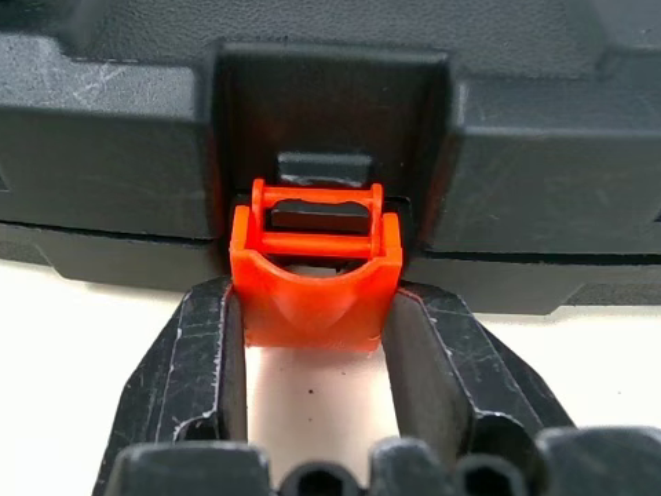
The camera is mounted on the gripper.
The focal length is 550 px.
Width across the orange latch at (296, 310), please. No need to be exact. 3 cm.
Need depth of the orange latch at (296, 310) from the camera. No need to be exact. 10 cm.
